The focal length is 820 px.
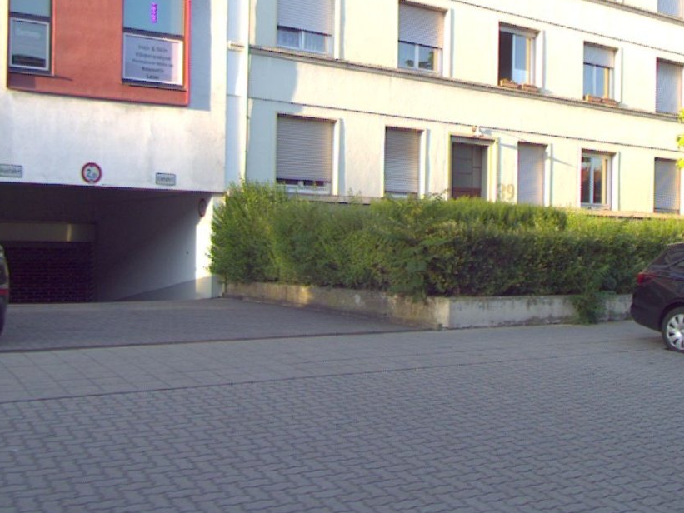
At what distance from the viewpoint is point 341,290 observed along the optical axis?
14.1 m

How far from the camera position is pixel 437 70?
69.4ft

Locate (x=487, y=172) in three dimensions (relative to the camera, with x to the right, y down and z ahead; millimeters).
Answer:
(3924, -2176, 22102)

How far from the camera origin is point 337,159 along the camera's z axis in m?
19.3

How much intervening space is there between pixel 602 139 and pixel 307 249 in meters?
13.6

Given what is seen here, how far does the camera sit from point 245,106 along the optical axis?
58.9 ft

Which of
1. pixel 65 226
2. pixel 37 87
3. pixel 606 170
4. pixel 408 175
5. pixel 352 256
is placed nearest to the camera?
pixel 352 256

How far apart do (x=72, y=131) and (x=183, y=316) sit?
217 inches

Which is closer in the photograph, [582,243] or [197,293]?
[582,243]

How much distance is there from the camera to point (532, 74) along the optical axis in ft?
75.3

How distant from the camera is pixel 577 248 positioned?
543 inches

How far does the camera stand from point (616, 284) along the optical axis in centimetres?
1442

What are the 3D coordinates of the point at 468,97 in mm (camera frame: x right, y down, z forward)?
(3342, -4027, 21547)

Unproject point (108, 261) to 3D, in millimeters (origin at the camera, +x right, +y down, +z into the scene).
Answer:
(-6454, 117, 22639)

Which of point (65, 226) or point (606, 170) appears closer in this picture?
point (65, 226)

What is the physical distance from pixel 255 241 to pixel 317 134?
3.92 meters

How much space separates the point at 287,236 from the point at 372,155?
219 inches

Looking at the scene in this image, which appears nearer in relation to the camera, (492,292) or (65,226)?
(492,292)

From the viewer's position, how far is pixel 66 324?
36.6 feet

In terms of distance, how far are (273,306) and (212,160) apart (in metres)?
4.49

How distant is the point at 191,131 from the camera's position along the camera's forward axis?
56.6 feet

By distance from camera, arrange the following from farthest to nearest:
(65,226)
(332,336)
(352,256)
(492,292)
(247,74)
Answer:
(65,226) > (247,74) > (352,256) > (492,292) > (332,336)

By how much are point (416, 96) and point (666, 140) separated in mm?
10273
